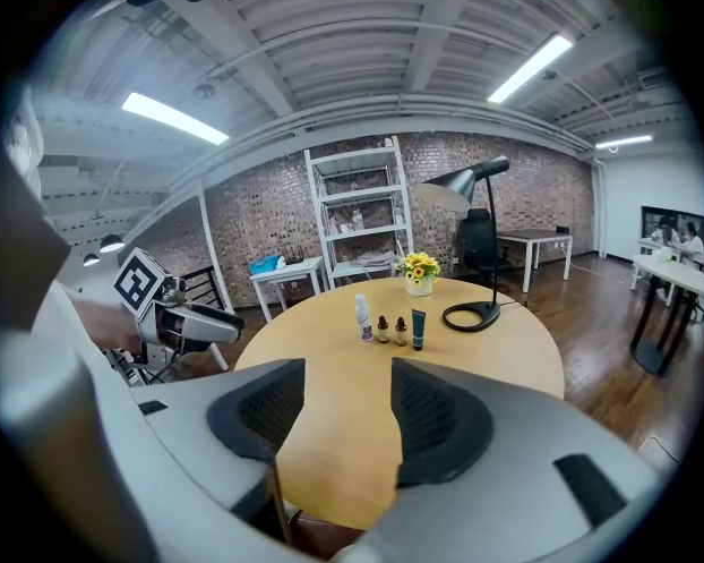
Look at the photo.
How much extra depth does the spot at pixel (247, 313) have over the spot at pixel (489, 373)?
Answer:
8.4 feet
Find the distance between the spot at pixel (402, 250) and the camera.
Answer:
7.5 feet
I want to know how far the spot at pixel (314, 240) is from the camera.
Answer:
8.2 feet
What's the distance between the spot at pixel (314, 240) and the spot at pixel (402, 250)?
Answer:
4.3 feet
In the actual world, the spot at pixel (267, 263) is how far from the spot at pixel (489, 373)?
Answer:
7.1 feet
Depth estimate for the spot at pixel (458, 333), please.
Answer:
1.4 feet
